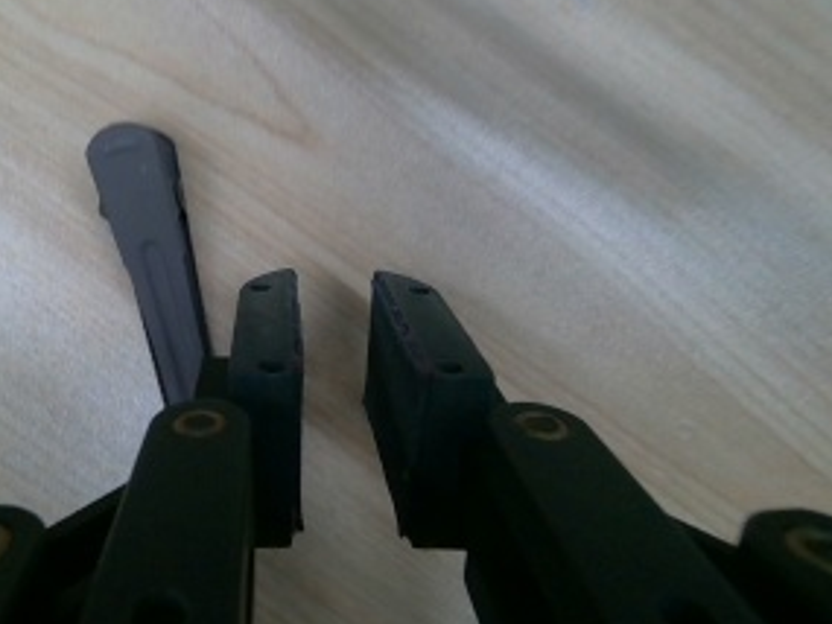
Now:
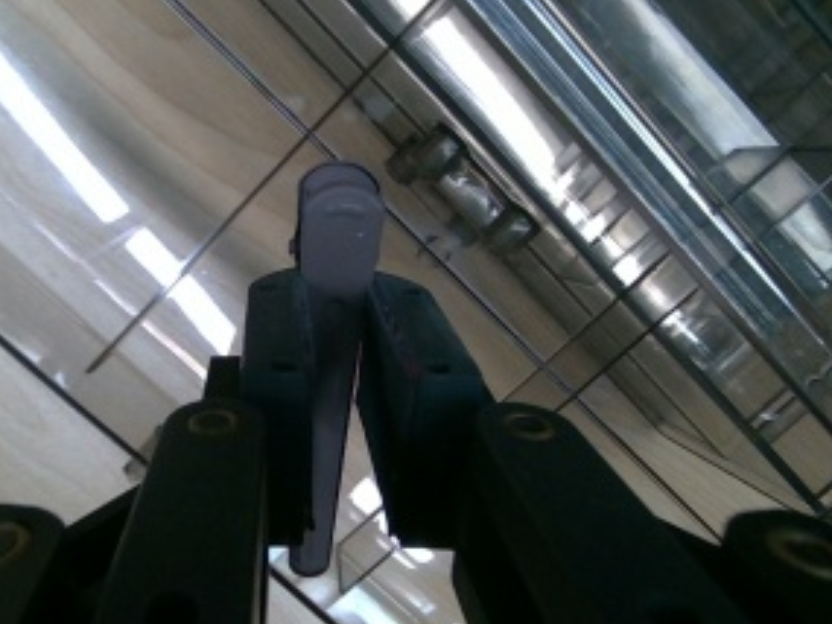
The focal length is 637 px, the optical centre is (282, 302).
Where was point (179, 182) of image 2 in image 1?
out of view
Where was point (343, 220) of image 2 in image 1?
moved
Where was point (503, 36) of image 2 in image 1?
out of view
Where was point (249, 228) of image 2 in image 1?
out of view
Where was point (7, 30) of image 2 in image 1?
out of view
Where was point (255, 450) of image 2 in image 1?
on the gripper
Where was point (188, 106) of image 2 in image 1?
out of view
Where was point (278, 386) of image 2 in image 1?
on the gripper
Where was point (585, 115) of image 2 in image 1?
out of view
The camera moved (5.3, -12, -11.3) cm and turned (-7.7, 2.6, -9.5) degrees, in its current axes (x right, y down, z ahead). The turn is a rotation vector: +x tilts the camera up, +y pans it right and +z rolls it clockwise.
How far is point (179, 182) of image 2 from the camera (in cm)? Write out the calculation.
In image 1: out of view, so can't triangulate
Estimated depth ≈ 20.2 cm
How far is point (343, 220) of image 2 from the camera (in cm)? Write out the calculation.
In image 1: it moved, so can't triangulate
Estimated depth ≈ 9.0 cm
